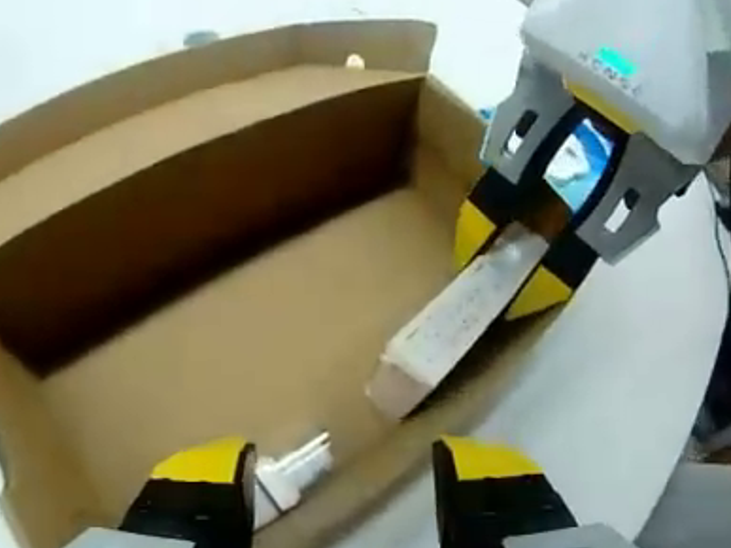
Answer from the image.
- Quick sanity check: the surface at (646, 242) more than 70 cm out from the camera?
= No.
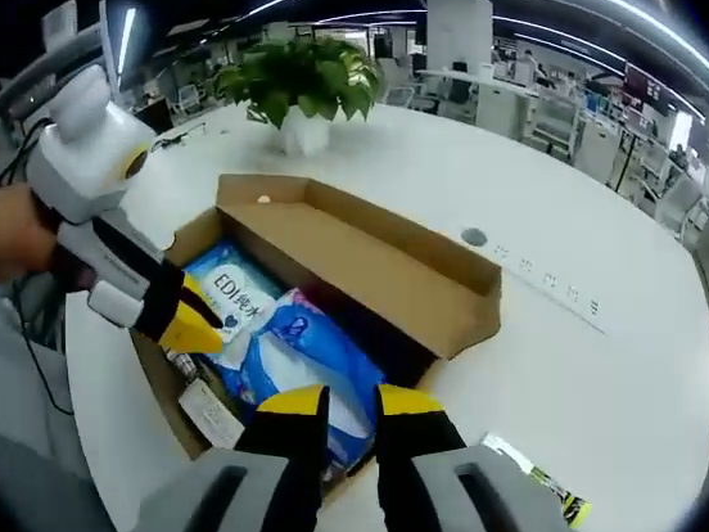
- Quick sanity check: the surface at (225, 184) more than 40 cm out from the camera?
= No.
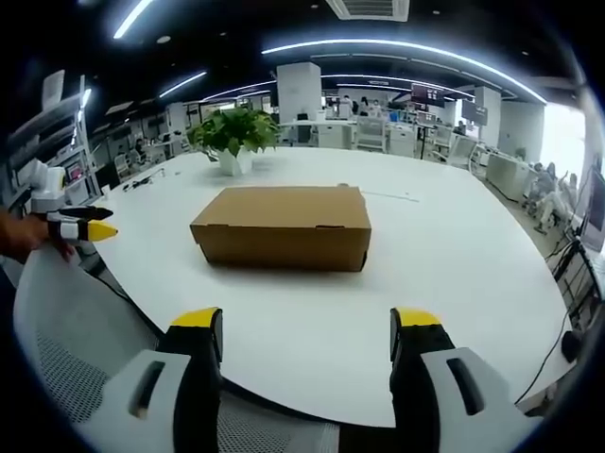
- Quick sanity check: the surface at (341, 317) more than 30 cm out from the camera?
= No.
